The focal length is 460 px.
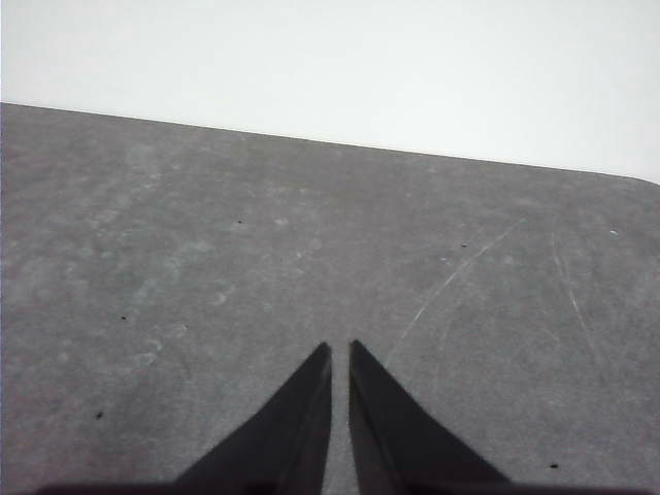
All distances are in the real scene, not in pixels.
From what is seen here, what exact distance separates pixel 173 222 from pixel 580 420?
1.200ft

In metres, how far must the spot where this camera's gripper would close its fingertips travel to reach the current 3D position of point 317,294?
0.249

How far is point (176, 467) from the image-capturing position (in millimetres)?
232

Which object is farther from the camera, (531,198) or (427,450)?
(531,198)

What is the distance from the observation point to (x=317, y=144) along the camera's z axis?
69.9 cm

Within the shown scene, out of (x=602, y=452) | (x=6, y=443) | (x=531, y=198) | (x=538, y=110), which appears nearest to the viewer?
(x=6, y=443)

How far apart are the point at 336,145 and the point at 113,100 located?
0.333 meters

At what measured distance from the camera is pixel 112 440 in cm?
24.0

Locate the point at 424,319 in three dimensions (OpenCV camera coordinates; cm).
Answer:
(6.7, 5.7, 36.1)

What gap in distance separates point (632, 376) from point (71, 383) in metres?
0.367

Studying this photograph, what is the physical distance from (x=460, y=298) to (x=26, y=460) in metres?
0.309

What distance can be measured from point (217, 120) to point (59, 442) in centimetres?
54.3

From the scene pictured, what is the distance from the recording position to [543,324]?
373 mm

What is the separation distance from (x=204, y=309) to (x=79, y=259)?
0.391 feet

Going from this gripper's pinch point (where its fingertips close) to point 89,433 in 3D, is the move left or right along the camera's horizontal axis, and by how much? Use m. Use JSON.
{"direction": "left", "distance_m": 0.130}

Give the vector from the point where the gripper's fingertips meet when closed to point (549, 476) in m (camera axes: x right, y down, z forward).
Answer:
(0.113, 0.095, 0.129)

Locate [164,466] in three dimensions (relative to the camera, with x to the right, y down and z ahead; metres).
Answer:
(-0.086, 0.109, 0.232)

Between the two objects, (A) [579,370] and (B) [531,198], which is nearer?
(A) [579,370]

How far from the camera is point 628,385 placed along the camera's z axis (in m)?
0.323

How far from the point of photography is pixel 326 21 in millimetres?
615

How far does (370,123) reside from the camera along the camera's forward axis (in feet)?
2.237

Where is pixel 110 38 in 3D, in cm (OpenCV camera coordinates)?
(-31.2, -28.5, 64.1)

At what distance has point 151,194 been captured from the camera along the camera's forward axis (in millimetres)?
486

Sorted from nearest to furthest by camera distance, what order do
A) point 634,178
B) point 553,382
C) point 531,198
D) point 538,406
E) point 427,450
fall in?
point 427,450 < point 538,406 < point 553,382 < point 531,198 < point 634,178

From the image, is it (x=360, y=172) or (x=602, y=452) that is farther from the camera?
(x=360, y=172)

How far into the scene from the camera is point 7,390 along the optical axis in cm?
25.7

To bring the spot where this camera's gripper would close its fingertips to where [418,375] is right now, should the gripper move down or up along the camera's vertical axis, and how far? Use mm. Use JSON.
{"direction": "down", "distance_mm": 56}
